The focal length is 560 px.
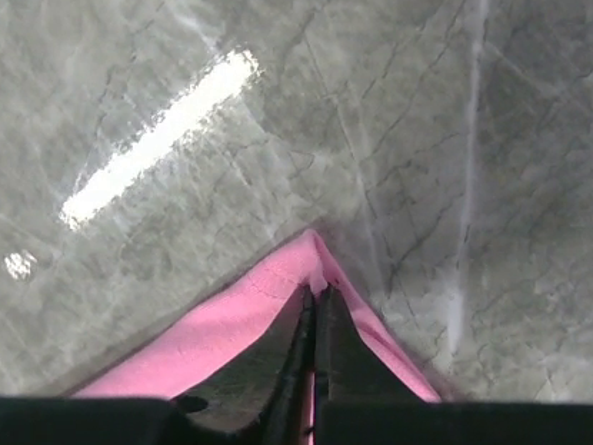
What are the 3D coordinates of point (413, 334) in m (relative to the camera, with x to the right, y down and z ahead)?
(0.033, 0.031, 0.154)

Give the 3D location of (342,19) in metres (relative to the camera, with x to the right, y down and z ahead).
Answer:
(0.010, -0.044, 0.122)

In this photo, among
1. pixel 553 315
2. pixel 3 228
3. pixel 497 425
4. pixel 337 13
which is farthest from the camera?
pixel 3 228

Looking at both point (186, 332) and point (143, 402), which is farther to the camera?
point (186, 332)

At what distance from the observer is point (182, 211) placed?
150mm

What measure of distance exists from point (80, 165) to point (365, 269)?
0.079 m

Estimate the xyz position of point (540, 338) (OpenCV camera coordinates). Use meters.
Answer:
(0.066, 0.031, 0.147)

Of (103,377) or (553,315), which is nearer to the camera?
(553,315)

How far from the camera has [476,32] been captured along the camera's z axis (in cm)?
11.8

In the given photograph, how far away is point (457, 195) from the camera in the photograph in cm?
13.4

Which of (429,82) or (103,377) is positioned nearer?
(429,82)

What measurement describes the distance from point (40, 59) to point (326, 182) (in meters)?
0.074

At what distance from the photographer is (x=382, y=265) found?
0.479 ft

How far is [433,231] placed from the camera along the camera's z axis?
13.9 centimetres

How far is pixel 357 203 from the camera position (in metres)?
0.140

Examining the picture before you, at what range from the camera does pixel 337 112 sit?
5.15 inches

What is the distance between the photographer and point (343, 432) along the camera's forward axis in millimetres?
32

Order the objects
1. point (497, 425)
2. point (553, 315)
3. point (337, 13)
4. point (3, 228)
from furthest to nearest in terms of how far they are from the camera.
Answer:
1. point (3, 228)
2. point (553, 315)
3. point (337, 13)
4. point (497, 425)

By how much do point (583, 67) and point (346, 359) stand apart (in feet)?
0.264

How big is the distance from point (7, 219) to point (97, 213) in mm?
28

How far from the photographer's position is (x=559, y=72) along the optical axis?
0.118m

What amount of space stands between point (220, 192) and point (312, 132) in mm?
29

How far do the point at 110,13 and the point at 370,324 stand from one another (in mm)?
101
